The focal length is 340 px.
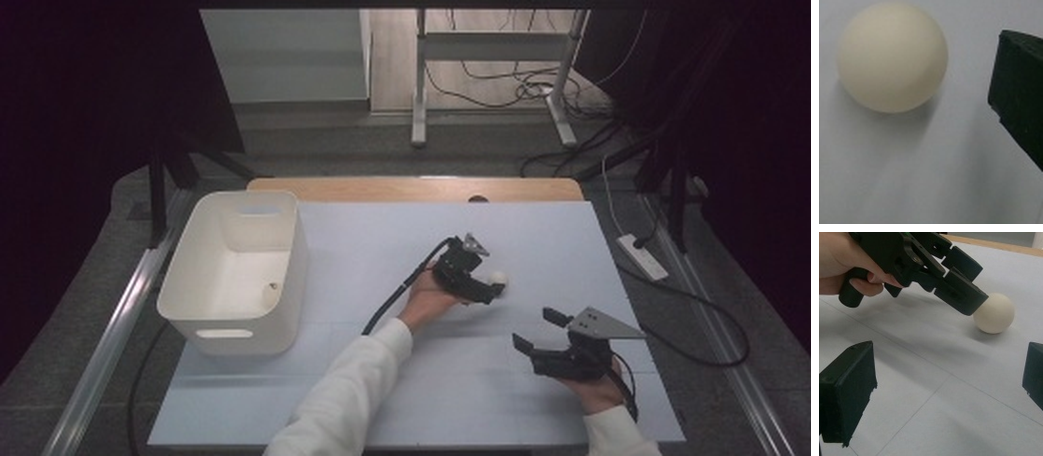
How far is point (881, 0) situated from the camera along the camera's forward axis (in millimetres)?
160

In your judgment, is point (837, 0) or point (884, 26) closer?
point (884, 26)

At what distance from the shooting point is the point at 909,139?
0.14 m

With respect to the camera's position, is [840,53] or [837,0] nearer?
[840,53]

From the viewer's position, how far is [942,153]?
138 mm

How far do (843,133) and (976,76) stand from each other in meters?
0.07

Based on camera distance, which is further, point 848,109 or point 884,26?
point 848,109

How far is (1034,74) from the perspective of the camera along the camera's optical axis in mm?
98

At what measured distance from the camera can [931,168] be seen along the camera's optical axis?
0.13m

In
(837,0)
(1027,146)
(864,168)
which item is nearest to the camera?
(1027,146)

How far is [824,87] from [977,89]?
6.6 cm

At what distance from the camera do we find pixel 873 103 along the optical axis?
0.11 meters

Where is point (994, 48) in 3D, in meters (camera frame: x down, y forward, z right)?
(-0.030, 0.169, 0.029)

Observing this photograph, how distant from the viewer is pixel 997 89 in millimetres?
113

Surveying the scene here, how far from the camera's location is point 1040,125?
0.318 feet

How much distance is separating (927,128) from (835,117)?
3.7 cm

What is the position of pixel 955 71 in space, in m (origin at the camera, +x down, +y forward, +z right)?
(-0.018, 0.156, 0.010)

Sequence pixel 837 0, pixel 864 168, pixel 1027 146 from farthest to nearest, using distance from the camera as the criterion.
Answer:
pixel 837 0 > pixel 864 168 > pixel 1027 146

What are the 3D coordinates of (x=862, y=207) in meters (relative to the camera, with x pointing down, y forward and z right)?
(0.033, 0.119, -0.024)

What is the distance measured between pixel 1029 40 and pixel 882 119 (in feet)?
0.20

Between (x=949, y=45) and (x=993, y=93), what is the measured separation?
5.4 cm

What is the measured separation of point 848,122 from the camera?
13.0 centimetres

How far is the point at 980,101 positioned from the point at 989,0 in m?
0.06
